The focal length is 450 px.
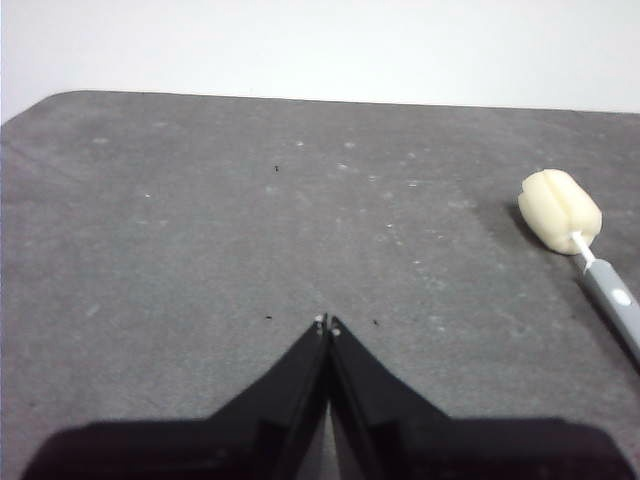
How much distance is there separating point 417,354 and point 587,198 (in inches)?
8.82

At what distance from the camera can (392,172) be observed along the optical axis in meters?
0.52

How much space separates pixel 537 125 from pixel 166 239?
22.97 inches

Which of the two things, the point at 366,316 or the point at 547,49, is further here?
the point at 547,49

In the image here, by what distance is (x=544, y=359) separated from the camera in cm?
29.1

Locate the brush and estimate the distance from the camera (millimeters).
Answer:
(590, 259), 356 millimeters

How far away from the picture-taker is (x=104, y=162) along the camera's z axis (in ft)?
1.59

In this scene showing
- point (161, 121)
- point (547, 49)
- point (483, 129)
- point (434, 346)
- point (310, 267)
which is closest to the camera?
point (434, 346)

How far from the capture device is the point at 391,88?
2.381 feet

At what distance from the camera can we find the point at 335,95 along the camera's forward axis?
0.72 m

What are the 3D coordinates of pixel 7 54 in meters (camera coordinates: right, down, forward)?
(-0.463, -0.270, 0.655)

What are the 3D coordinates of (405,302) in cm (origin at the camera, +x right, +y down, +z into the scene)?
(5.6, 4.5, 32.7)

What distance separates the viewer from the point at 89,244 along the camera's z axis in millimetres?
359

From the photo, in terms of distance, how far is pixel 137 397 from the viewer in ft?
0.80

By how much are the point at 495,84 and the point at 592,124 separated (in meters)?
0.16

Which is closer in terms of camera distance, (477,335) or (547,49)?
(477,335)

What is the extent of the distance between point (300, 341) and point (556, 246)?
0.35 m

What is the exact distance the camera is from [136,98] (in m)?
0.67
